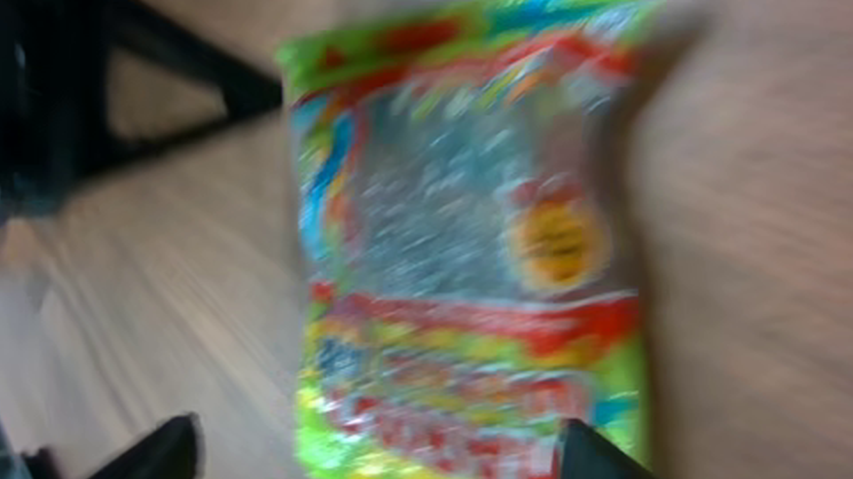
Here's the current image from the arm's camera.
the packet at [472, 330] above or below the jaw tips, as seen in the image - above
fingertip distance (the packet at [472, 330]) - 3.5 in
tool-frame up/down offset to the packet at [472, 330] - down 1.2 in
